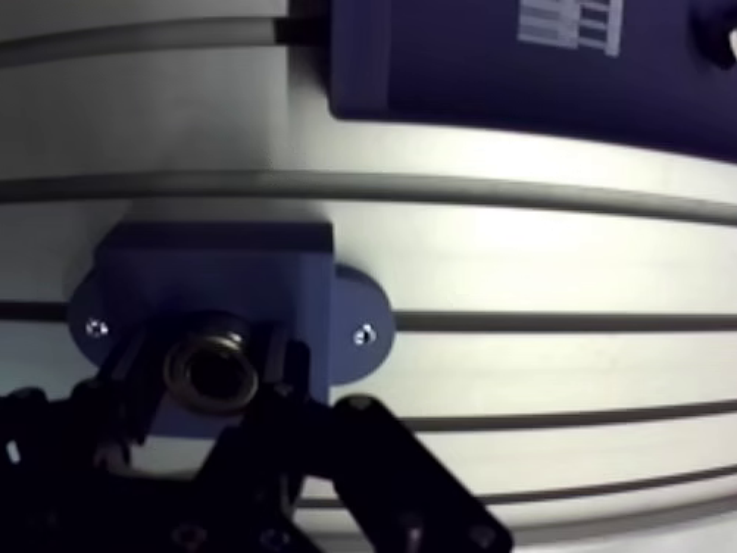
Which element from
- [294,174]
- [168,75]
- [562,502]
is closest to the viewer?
[168,75]

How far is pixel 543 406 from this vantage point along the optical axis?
0.752ft

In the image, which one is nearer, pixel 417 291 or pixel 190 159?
pixel 190 159

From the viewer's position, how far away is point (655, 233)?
197mm

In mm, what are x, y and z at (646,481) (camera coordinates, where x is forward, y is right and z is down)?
(265, 154, 109)

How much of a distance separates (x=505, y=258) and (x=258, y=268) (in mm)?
87

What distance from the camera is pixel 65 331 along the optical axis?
0.648 ft

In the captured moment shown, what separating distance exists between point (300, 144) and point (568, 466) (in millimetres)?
192

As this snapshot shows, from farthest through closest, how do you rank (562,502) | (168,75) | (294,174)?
1. (562,502)
2. (294,174)
3. (168,75)

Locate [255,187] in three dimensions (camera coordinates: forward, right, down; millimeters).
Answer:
(184, -37, -30)

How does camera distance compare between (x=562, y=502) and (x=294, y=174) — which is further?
(x=562, y=502)

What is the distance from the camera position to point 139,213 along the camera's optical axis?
7.08 inches

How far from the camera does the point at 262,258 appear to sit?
0.165 meters

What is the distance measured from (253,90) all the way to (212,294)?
0.065 metres

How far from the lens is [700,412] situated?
24.6 centimetres

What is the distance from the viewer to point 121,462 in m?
0.128

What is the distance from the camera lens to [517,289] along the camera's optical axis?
203mm

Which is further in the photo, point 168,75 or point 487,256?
point 487,256

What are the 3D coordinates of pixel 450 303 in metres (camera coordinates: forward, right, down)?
(0.203, 0.030, 0.010)

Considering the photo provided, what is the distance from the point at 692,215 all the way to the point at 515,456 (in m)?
0.131

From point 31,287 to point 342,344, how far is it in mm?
121

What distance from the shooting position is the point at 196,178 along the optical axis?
0.181m
